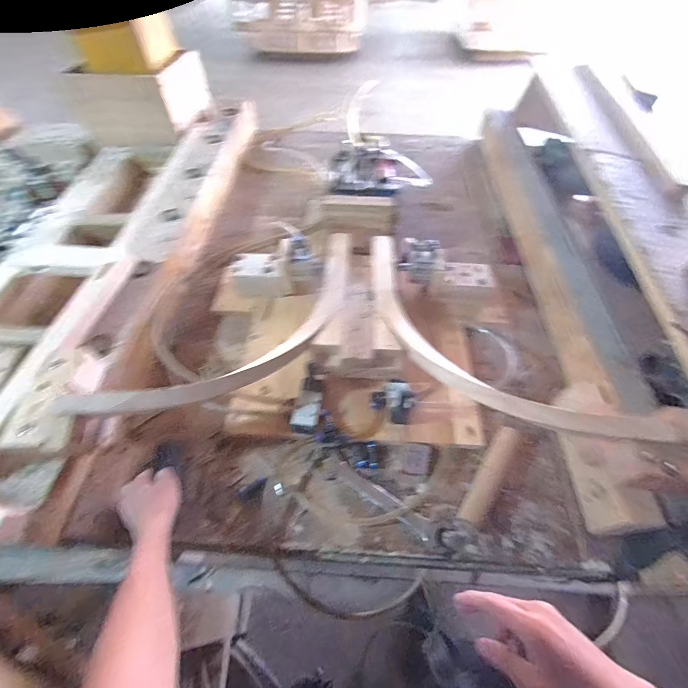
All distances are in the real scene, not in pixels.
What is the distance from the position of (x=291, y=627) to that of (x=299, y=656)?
75 mm

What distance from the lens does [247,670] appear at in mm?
1022

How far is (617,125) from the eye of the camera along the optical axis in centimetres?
96.7

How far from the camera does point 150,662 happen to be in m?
0.319

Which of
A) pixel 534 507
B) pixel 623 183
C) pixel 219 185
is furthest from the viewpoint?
pixel 219 185

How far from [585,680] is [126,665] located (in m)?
0.394

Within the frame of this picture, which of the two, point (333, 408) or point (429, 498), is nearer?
point (429, 498)

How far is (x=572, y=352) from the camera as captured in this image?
0.697 meters

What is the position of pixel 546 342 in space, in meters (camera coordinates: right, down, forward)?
(0.440, -0.003, 0.771)

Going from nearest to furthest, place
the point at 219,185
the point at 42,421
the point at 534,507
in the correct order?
the point at 42,421 < the point at 534,507 < the point at 219,185

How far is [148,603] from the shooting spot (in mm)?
367

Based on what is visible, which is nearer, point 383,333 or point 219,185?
point 383,333

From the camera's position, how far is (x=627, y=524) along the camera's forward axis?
1.599 ft

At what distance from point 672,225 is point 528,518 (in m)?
0.675

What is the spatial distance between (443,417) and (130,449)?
1.805 ft

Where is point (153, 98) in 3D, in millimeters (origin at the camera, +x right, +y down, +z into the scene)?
(-563, -727, 1048)

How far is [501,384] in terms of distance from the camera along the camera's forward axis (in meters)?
0.691

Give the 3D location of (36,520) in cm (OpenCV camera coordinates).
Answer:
(-43.4, 24.9, 50.0)

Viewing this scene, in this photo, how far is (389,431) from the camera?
0.636 meters

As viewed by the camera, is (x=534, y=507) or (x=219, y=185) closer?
(x=534, y=507)

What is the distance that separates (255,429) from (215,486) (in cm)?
11.5

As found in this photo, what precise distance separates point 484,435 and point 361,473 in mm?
236

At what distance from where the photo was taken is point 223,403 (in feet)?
2.255
